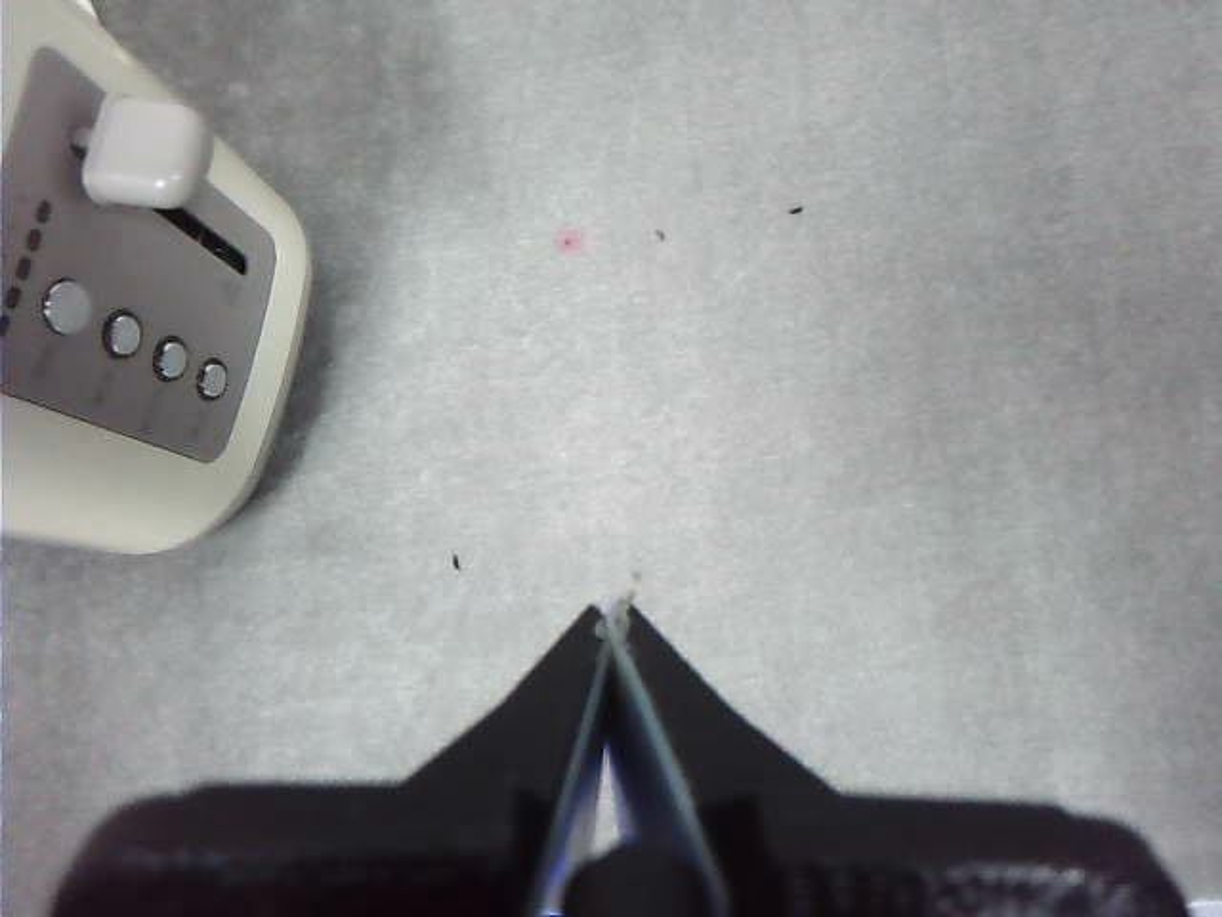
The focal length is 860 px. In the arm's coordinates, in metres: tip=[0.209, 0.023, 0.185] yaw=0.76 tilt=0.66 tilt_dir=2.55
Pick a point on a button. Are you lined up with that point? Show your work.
Button: at (65, 304)
Spot straight below the gripper: (705, 662)
Gap right in the image ≈ -0.151 m
Gap up in the image ≈ 0.083 m
Image right, in the arm's axes = (cos(yaw), sin(yaw)) = (cos(0.76), sin(0.76)) = (0.725, 0.689)
Image up, in the arm's axes = (-sin(yaw), cos(yaw)) = (-0.689, 0.725)
Move = gap right × image right + gap up × image up = -0.151 × (0.725, 0.689) + 0.083 × (-0.689, 0.725) = (-0.167, -0.044) m
New position = tip + move = (0.209, 0.023) + (-0.167, -0.044) = (0.042, -0.021) m
Distance to move = √((-0.167)² + (-0.044)²) = 0.173 m
Lined up (within 0.02 m)? 0.173 ≥ 0.02, so no
